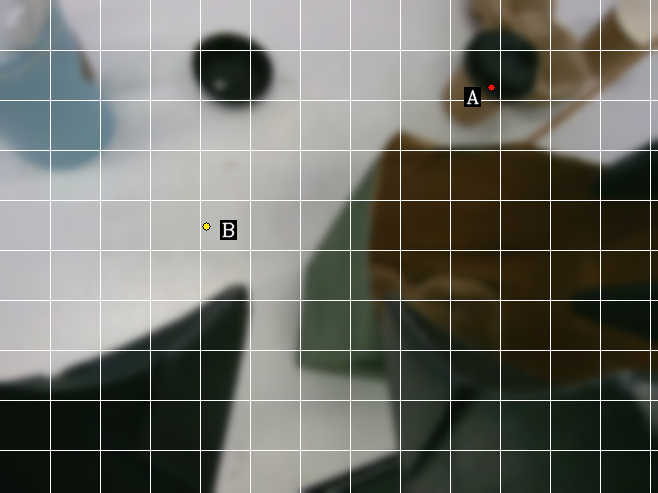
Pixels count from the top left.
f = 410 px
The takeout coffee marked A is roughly 7.8 cm across.
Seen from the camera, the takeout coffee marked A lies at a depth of 43.6 cm.
